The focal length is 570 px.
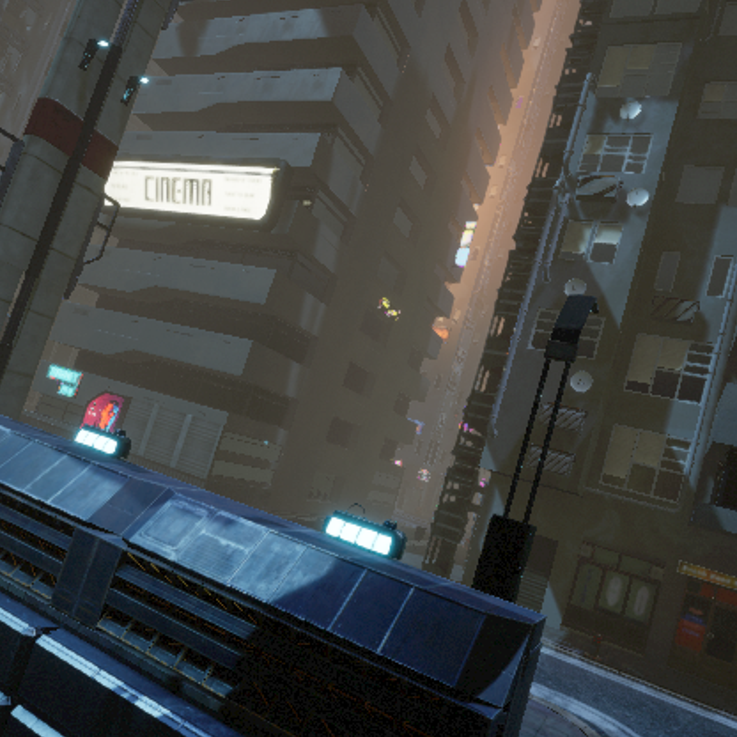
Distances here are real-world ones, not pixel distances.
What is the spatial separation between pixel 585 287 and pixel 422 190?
57.8 feet

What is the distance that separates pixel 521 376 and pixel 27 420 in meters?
23.3

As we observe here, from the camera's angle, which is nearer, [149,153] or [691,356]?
[691,356]

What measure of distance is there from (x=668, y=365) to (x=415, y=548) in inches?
547

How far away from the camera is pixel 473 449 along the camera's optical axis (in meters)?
18.6

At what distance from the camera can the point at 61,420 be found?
27467mm

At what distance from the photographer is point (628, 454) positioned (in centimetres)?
1640

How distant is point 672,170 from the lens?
18.2m

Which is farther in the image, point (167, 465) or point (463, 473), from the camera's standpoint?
point (167, 465)

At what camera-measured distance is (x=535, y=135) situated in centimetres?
5861

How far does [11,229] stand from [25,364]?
3599 millimetres

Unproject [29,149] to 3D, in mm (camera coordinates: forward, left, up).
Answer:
(16563, 8812, 5644)

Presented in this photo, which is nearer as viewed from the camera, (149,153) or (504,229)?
(149,153)

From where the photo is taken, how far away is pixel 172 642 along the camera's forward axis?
7492mm

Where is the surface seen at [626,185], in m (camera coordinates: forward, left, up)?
(17.27, -7.97, 5.57)

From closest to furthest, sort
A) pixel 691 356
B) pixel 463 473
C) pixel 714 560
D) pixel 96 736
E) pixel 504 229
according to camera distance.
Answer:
pixel 96 736 → pixel 714 560 → pixel 691 356 → pixel 463 473 → pixel 504 229

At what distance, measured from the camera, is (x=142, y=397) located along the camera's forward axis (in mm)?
25073

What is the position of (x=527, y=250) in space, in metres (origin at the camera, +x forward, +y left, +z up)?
(19.82, -5.62, 4.05)

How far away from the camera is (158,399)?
2462cm

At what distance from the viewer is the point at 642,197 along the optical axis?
16864 millimetres

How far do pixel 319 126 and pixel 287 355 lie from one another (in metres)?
10.2

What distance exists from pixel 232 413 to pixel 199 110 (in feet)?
48.0

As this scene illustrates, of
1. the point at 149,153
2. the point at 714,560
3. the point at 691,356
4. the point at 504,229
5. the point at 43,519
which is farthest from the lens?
the point at 504,229
